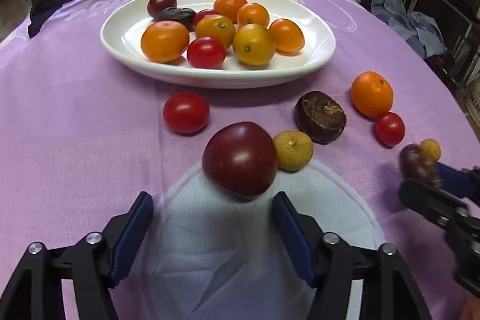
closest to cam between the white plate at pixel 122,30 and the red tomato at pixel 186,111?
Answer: The red tomato is closer.
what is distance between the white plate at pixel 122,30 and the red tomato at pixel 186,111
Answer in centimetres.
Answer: roughly 15.9 centimetres
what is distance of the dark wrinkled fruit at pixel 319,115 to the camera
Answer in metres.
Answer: Looks like 0.140 metres.
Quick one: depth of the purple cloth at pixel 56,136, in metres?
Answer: Somewhere near 0.146 metres.
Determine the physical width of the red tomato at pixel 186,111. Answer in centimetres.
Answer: Best guess: 3.0 centimetres.
